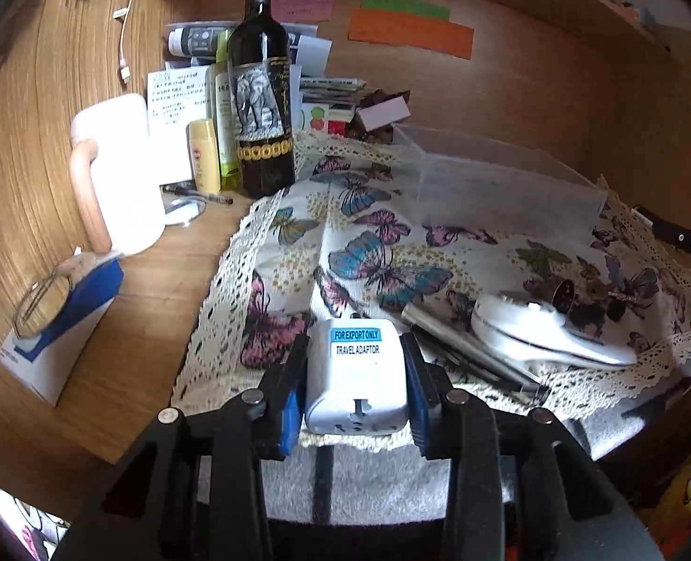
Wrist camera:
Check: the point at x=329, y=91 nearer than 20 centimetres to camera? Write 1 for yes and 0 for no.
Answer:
0
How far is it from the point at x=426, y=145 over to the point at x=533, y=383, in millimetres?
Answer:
Around 349 millimetres
